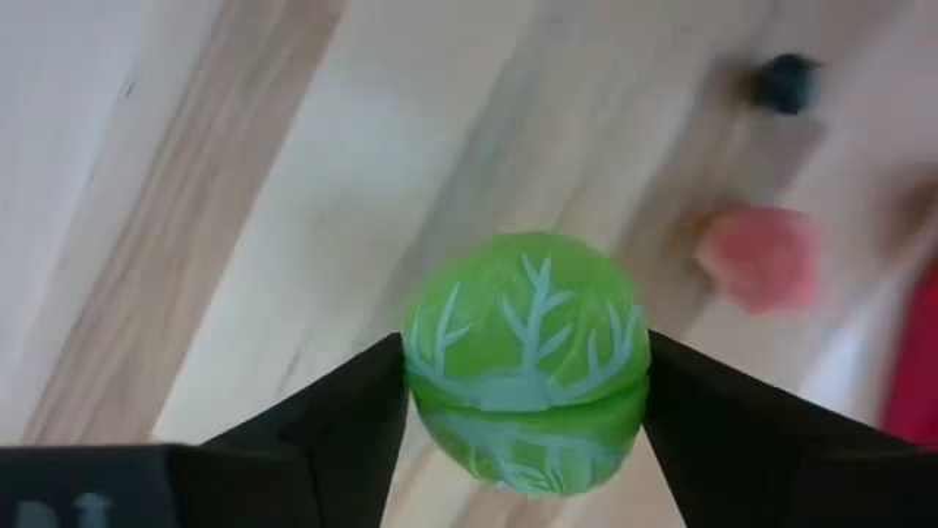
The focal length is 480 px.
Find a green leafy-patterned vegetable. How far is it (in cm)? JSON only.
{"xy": [526, 368], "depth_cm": 8.6}
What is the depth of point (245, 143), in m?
0.13
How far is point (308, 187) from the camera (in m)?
0.14
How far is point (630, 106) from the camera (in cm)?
13.2
